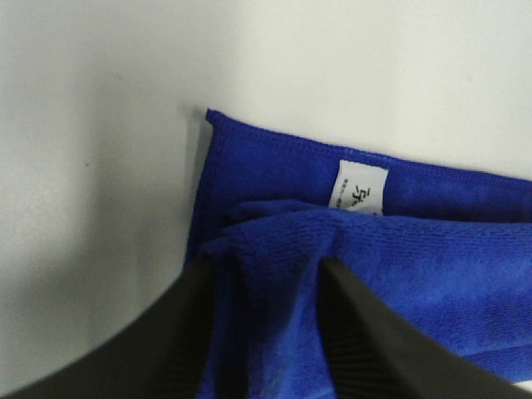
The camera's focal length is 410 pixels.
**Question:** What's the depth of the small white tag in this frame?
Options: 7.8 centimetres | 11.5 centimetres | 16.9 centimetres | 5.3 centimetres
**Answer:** 16.9 centimetres

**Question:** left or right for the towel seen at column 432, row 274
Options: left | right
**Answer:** right

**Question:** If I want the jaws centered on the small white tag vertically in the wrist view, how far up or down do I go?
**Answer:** 1.0 centimetres up.

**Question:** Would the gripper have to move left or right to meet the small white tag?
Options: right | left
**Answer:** right

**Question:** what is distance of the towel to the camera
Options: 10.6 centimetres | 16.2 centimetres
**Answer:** 16.2 centimetres

